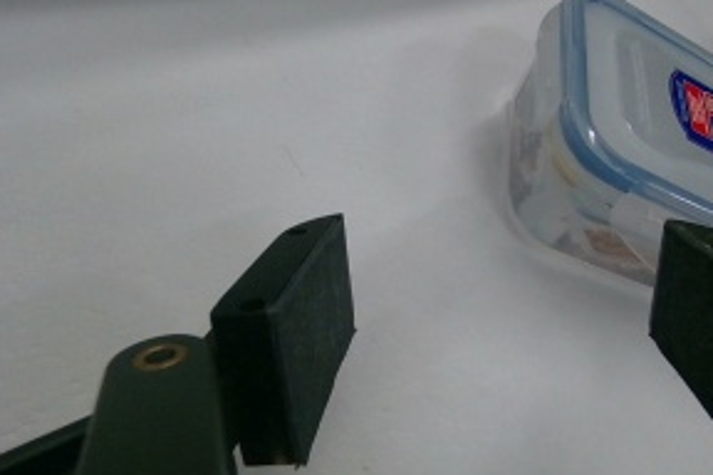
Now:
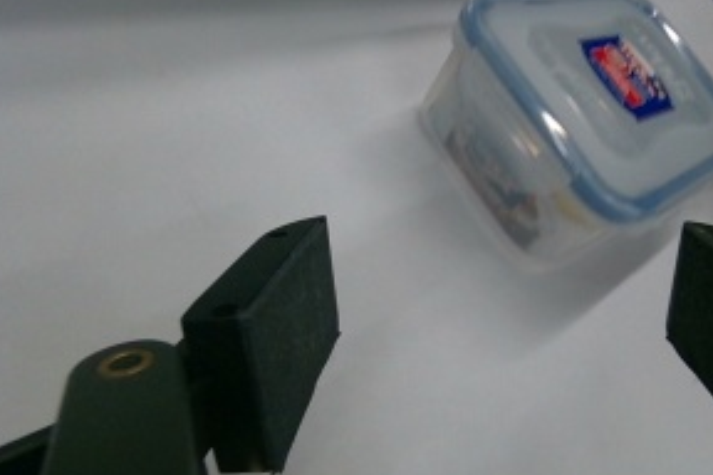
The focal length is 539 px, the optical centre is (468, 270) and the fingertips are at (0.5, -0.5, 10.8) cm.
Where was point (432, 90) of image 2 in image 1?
[521, 80]
